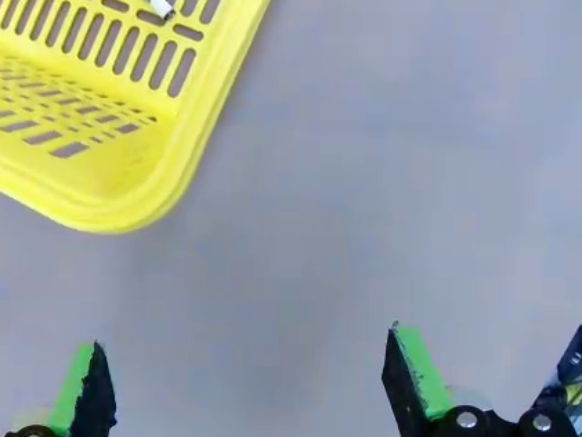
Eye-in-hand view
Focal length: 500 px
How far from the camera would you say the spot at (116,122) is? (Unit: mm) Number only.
242
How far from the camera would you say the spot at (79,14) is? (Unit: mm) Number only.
303
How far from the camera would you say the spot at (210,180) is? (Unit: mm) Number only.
329
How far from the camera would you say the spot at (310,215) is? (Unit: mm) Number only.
337
